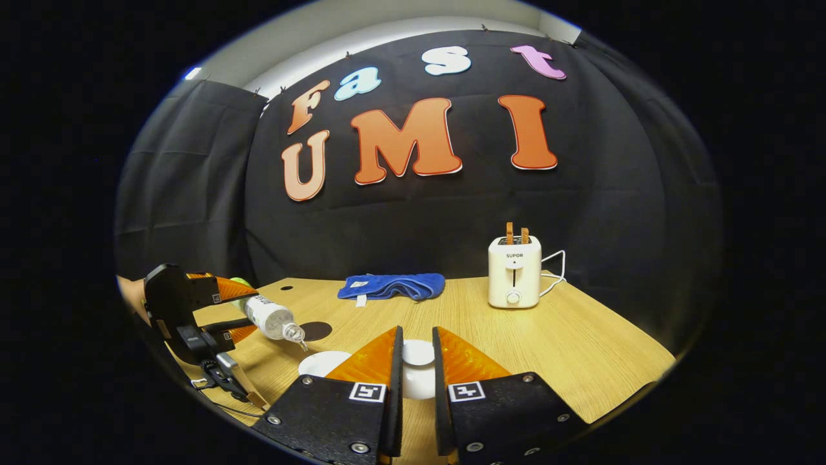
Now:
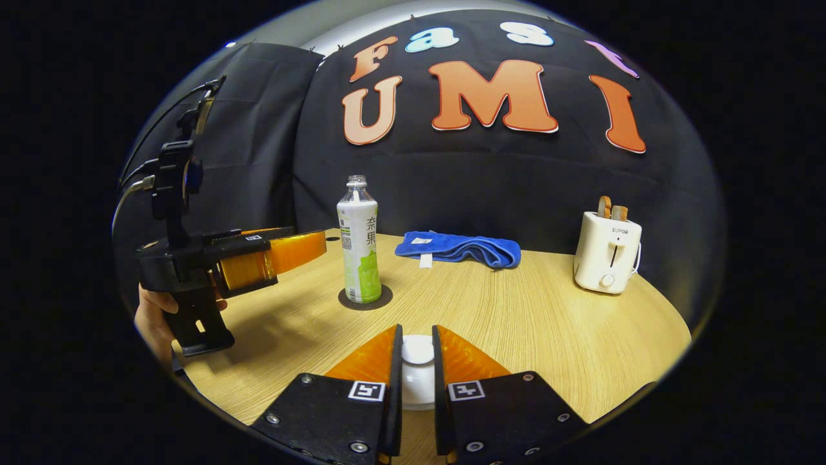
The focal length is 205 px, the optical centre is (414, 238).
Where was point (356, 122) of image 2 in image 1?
[294, 178]
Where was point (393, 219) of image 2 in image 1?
[335, 266]
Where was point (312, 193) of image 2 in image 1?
[264, 247]
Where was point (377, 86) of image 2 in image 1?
[309, 141]
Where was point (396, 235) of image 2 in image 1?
[340, 280]
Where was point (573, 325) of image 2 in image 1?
[476, 341]
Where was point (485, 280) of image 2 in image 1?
[407, 311]
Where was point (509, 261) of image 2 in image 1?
[429, 293]
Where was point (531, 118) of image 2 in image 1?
[437, 161]
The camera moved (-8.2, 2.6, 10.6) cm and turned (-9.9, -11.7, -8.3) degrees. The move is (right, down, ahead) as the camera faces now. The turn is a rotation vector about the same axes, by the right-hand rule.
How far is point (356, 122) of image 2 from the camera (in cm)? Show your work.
In image 1: (294, 178)
Lens distortion: too large to triangulate
Estimated depth ≈ 64.3 cm
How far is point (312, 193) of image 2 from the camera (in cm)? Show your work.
In image 1: (264, 247)
Lens distortion: too large to triangulate
Estimated depth ≈ 83.2 cm
